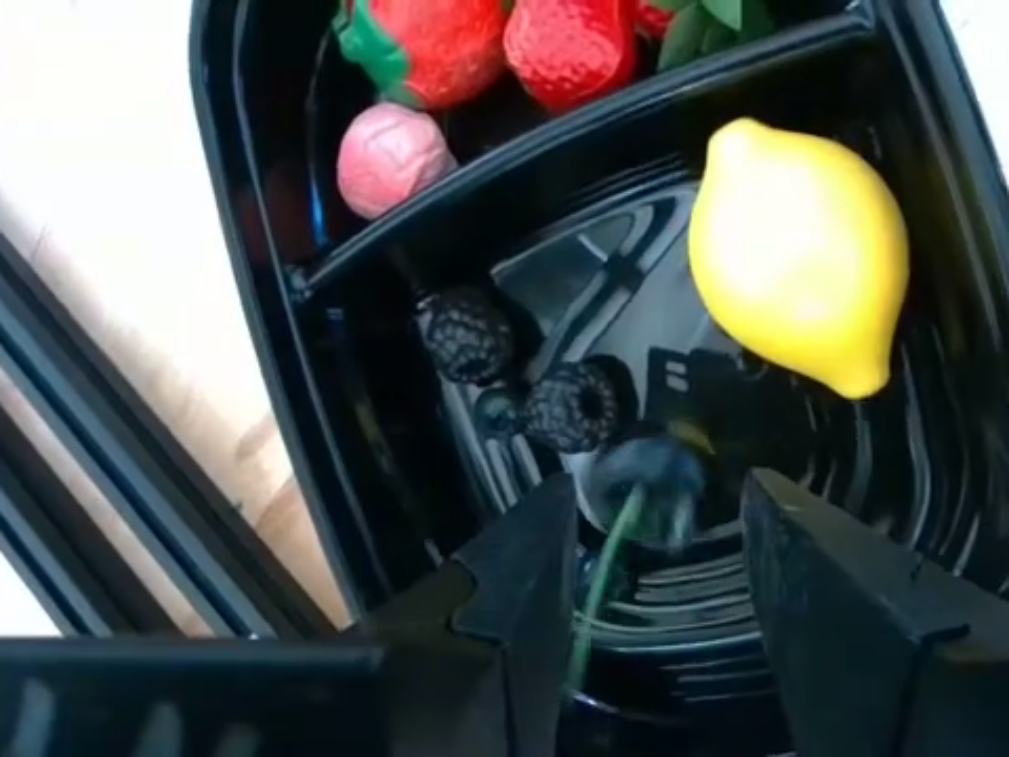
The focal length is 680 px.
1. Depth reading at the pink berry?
17.4cm
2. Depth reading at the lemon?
13.7cm
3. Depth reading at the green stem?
18.1cm
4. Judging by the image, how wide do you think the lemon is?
4.6cm
